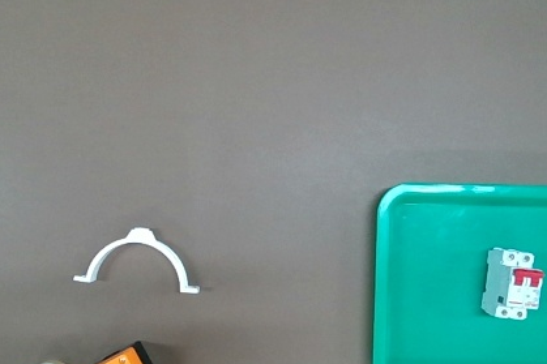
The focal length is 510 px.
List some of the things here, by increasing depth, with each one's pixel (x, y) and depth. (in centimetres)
white circuit breaker: [513, 286]; 54.6 cm
white plastic arch: [139, 235]; 60.8 cm

